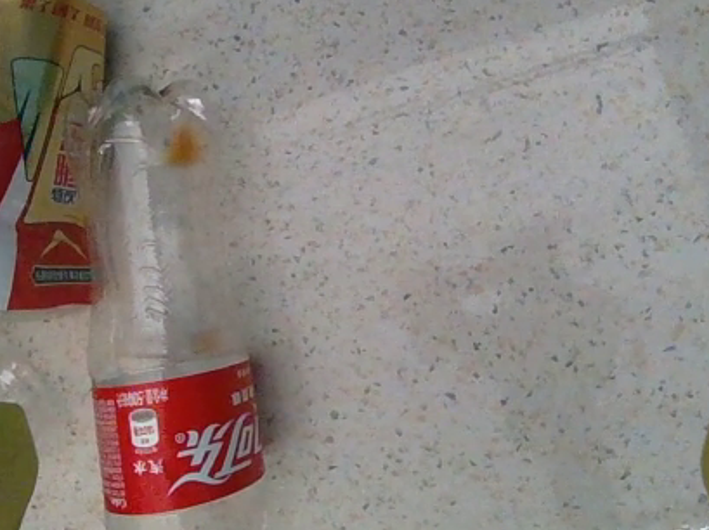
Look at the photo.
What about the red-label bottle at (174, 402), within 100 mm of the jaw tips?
nope
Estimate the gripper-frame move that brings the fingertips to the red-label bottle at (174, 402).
left by 67 mm / down by 105 mm / forward by 114 mm
